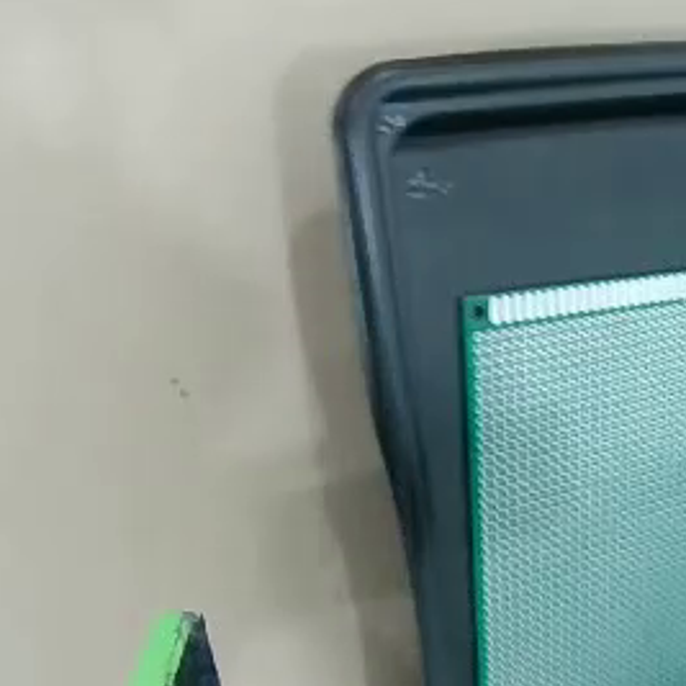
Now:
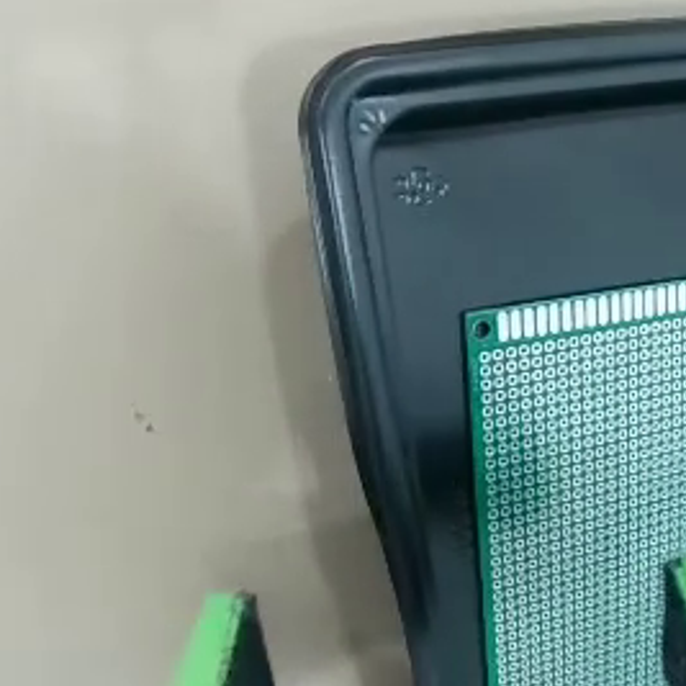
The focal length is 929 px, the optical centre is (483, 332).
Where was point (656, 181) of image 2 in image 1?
[632, 185]
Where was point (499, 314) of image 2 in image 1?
[491, 299]
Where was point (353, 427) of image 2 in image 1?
[371, 387]
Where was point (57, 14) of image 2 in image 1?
[115, 23]
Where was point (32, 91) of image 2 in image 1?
[91, 90]
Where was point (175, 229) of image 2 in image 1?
[213, 217]
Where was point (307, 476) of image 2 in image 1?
[321, 440]
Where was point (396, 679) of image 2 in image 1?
[395, 632]
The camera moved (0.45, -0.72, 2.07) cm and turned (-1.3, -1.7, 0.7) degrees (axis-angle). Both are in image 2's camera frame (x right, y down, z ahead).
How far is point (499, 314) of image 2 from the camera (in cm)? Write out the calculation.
Match in image 1: (491, 299)
Lens distortion: small
Corrected for the turn = (491, 299) rotated by (1.3, 1.7, -0.7) degrees = (518, 278)
Disparity in y = 278 - 314 = -36 px
Pixels from centre = 278 - 332 = -54 px
Depth = (focal length · move down - pixels from centre · move ahead) / disparity = (929 · (-0.72) - (-54) · 2.07) / (-36) = (-668.88 - (-111.78)) / (-36) = -557.1 / (-36) = 15.5 cm
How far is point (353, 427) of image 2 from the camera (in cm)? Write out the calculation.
Match in image 1: (371, 387)
Lens distortion: small
Corrected for the turn = (371, 387) rotated by (1.3, 1.7, -0.7) degrees = (400, 367)
Disparity in y = 367 - 427 = -60 px
Pixels from centre = 367 - 332 = 35 px
Depth = (focal length · move down - pixels from centre · move ahead) / disparity = (929 · (-0.72) - 35 · 2.07) / (-60) = (-668.88 - 72.45) / (-60) = -741.33 / (-60) = 12.4 cm
